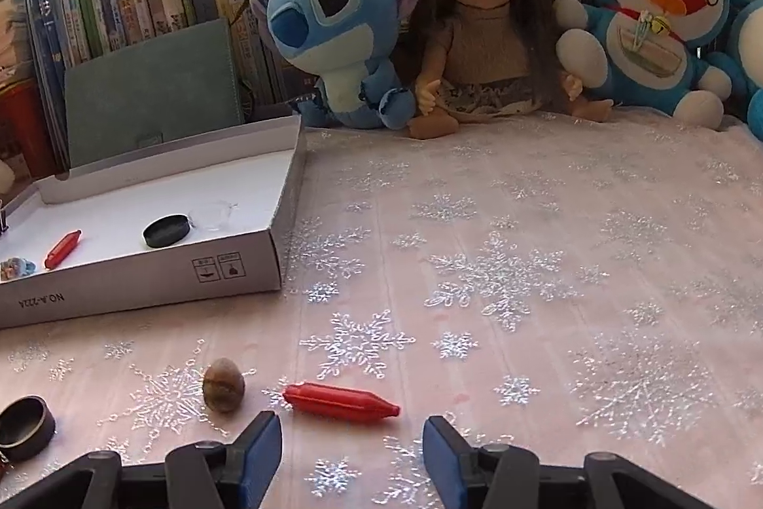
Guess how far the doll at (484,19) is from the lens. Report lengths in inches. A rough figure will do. The doll at (484,19) appears at a camera distance of 16 in.
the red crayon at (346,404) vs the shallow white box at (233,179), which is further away Of the two, the red crayon at (346,404) and the shallow white box at (233,179), the farther is the shallow white box.
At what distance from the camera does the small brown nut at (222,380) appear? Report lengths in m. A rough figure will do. Seen from the camera, the small brown nut at (222,380) lies at a depth of 0.19 m.
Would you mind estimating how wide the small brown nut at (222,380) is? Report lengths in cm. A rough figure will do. The real-world width of the small brown nut at (222,380) is close to 2 cm.
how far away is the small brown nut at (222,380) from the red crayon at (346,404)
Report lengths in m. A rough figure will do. Measured point to point, the red crayon at (346,404) and the small brown nut at (222,380) are 0.05 m apart.
